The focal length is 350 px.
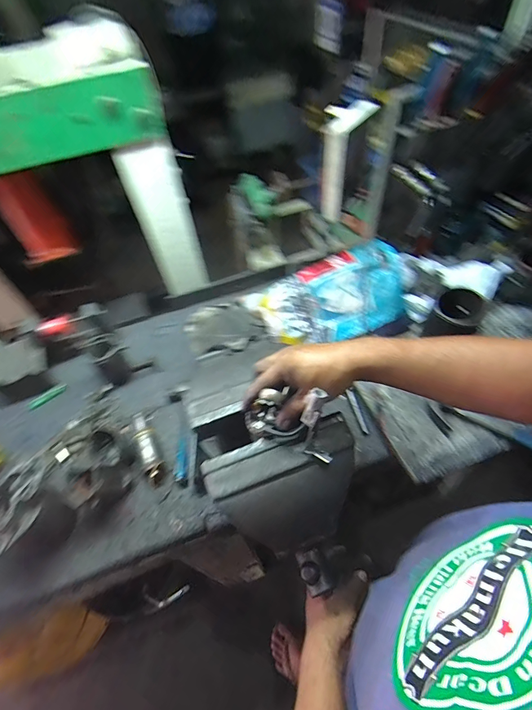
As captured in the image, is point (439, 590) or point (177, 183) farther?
point (177, 183)

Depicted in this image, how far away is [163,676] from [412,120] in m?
1.685

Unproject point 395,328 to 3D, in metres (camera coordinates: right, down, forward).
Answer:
(0.304, -0.062, 0.823)

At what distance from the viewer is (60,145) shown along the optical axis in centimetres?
70.2

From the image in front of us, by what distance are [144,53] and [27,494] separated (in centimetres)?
91.2

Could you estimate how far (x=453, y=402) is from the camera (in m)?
0.417

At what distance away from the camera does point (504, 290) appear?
841 mm

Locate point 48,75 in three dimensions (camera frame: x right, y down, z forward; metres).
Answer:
(-0.482, -0.618, 0.776)

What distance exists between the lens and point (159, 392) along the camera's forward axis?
2.795 feet

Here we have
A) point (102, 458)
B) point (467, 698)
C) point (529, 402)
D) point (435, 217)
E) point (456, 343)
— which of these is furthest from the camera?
point (435, 217)

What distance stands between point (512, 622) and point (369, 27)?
1617 millimetres

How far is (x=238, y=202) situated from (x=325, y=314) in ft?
1.609

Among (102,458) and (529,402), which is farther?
(102,458)

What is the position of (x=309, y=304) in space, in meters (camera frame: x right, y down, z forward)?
(0.101, -0.116, 0.806)

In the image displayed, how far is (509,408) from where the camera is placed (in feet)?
1.267

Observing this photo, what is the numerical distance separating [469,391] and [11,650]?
1143mm

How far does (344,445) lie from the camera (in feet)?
1.486

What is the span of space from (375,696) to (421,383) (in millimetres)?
295

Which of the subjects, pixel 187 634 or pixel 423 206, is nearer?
pixel 423 206

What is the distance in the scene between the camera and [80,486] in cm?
62.7

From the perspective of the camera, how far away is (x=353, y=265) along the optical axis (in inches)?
31.42

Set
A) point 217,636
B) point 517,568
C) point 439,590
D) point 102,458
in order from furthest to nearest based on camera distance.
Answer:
point 217,636 > point 102,458 > point 439,590 > point 517,568

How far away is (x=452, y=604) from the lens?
29.2 centimetres
